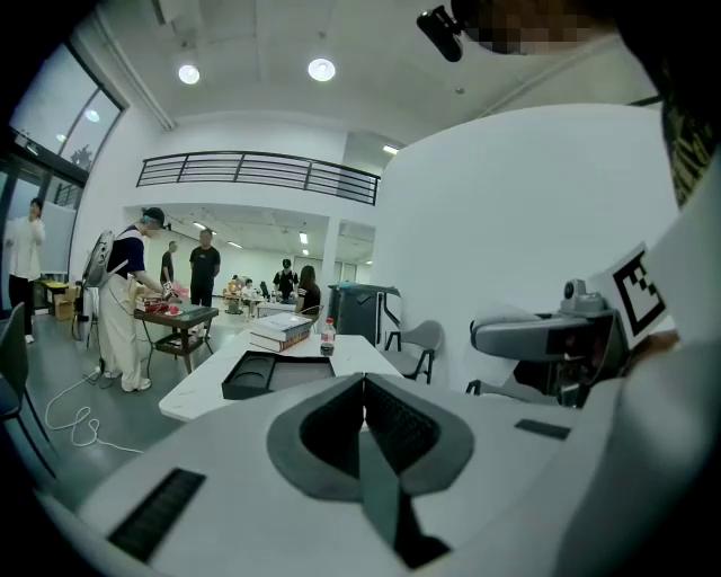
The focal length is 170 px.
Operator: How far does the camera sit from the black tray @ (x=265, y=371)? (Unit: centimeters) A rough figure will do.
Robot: That's 45 cm.
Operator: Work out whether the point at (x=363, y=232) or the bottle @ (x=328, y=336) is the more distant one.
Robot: I think the point at (x=363, y=232).
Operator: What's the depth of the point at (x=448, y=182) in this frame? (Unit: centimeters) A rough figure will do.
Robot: Maybe 149 cm.
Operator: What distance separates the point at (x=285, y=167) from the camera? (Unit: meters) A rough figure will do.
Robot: I'd estimate 3.00 m.
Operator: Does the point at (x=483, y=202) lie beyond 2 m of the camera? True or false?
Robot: False.
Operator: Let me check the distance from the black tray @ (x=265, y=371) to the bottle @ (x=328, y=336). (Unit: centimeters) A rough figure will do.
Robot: Around 28 cm.
